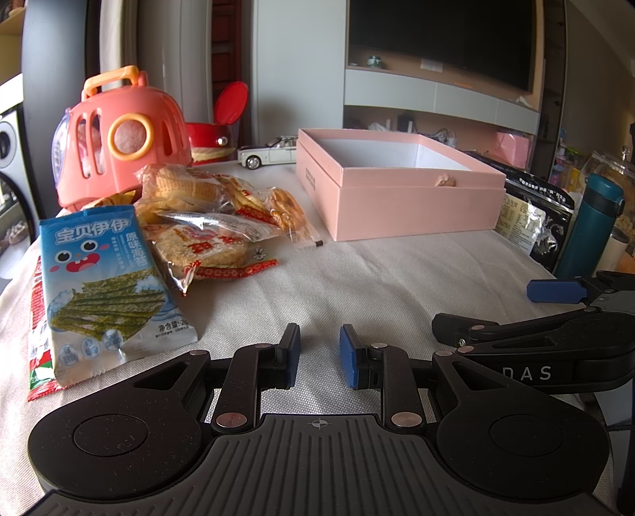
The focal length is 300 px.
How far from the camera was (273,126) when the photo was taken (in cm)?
134.8

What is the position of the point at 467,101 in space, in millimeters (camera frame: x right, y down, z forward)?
(955, -1027, 1533)

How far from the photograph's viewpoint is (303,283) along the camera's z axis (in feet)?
0.695

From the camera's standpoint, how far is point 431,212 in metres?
0.268

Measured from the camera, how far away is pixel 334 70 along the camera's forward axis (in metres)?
1.250

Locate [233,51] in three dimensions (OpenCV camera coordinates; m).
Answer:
(-0.469, -1.150, 1.290)

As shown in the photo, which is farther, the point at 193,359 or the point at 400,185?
the point at 400,185

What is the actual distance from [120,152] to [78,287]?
8.83 inches

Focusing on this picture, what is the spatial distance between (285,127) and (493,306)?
4.573 feet

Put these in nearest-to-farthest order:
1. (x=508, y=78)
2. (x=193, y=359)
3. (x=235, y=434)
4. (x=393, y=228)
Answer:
(x=235, y=434), (x=193, y=359), (x=393, y=228), (x=508, y=78)

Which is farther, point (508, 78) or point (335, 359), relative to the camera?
point (508, 78)

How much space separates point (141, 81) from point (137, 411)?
411 mm

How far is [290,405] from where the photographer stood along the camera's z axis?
0.432ft

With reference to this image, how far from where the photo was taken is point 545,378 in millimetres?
84

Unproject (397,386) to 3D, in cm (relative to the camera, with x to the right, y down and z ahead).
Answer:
(2.2, 3.4, 7.5)

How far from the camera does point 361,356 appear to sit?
4.30 inches

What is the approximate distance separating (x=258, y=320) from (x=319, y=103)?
4.650ft

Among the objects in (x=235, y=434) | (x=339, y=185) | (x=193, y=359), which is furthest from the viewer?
(x=339, y=185)

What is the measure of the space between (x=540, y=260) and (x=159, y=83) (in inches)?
53.78

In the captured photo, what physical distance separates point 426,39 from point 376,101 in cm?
60.9

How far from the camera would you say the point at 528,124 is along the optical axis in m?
1.732

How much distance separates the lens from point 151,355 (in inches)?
5.79

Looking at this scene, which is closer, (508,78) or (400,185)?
(400,185)
